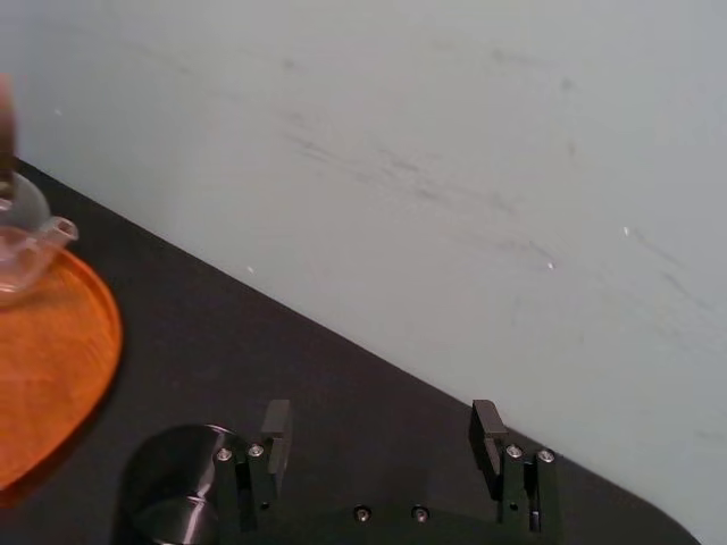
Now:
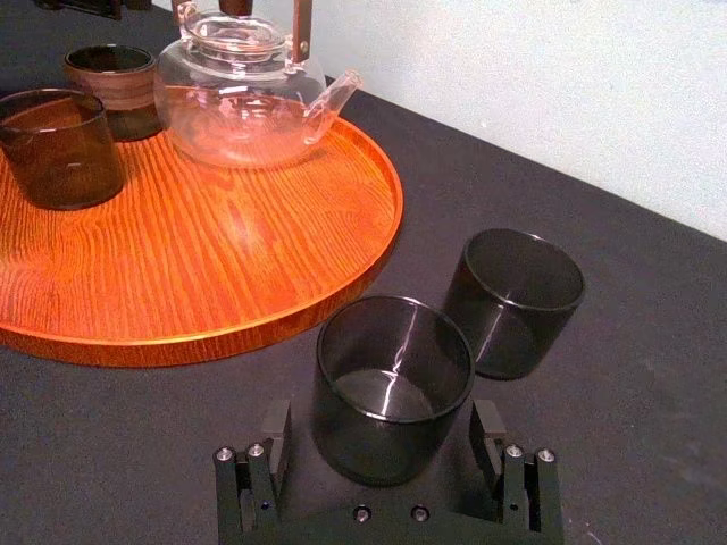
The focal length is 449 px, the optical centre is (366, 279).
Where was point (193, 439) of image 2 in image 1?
out of view
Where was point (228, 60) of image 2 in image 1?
out of view
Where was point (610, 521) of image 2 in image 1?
out of view
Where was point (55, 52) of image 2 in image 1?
out of view
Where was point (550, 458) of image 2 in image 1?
on the gripper
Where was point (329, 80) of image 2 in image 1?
[90, 203]
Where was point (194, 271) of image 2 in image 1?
out of view
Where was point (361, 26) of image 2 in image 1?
[127, 157]
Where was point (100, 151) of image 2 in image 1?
out of view
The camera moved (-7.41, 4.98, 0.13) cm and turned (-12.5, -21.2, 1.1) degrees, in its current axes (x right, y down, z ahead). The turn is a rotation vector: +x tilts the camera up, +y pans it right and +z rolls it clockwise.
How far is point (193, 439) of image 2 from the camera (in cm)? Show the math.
Match in image 1: out of view, so can't triangulate
Estimated depth ≈ 20.3 cm
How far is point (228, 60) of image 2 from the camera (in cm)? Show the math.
Match in image 1: out of view, so can't triangulate
Estimated depth ≈ 32.9 cm
